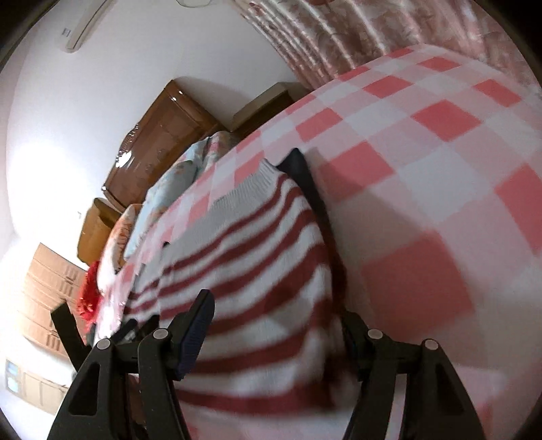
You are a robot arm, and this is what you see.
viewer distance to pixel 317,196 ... 6.7 inches
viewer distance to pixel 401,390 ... 2.7 inches
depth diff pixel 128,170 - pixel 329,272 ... 60.2 inches
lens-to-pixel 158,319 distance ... 8.7 inches
